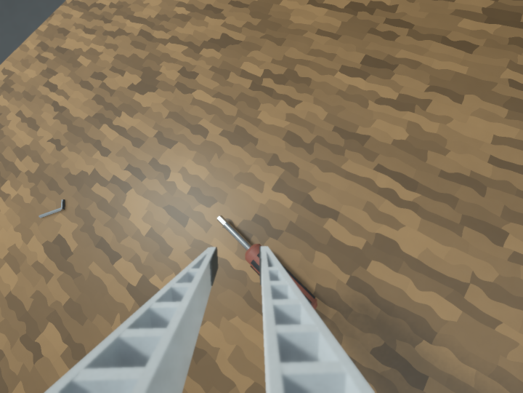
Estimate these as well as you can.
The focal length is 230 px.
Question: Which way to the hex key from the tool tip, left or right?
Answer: left

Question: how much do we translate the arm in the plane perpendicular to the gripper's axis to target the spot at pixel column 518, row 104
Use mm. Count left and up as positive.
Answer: (-251, 98)

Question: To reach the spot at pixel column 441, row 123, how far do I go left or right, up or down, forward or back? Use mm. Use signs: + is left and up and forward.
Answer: (-187, 82, 107)

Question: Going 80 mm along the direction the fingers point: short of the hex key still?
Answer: Yes

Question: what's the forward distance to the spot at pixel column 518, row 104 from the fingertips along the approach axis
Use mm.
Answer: 100

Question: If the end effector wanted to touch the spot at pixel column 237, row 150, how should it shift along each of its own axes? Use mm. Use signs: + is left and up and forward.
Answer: (11, 56, 144)

